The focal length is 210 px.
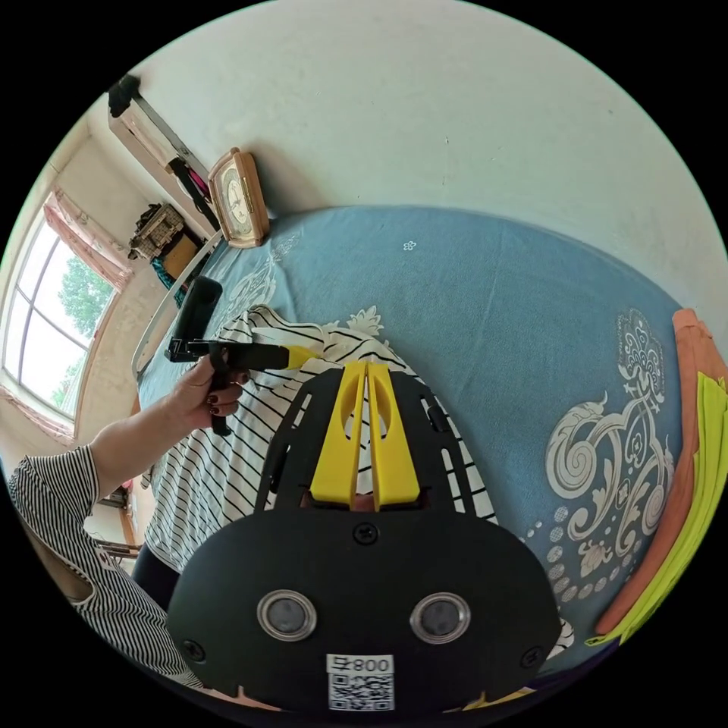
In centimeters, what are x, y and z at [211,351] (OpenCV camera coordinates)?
(-16.1, -2.1, 18.8)

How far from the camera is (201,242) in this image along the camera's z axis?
1.407 m

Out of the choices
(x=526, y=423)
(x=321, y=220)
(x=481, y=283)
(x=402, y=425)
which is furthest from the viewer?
(x=321, y=220)

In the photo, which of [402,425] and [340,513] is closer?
[340,513]

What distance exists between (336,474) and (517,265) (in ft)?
1.095

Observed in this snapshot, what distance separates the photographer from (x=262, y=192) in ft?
1.829

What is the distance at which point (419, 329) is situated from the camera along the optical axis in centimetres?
25.7

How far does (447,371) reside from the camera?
22.6cm

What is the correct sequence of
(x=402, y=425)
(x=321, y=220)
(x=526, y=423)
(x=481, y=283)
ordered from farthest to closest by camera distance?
(x=321, y=220) > (x=481, y=283) > (x=526, y=423) > (x=402, y=425)

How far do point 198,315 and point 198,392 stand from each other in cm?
9.1

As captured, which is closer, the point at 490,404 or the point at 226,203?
the point at 490,404

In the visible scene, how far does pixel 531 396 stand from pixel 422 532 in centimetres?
20.7

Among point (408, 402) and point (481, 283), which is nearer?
point (408, 402)

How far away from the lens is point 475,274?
25.4cm

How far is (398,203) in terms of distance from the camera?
389 mm

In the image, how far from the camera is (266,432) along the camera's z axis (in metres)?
0.280

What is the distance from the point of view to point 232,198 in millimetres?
532

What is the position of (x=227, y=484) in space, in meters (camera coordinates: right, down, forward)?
(-0.220, 0.179, 0.268)

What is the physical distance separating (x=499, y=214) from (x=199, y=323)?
0.506 meters

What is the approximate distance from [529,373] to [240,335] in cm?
46.8

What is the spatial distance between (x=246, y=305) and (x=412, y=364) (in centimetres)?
42.5

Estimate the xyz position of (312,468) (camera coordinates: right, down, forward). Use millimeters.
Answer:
(-18, 32, 65)

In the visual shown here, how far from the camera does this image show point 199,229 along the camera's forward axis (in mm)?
1226
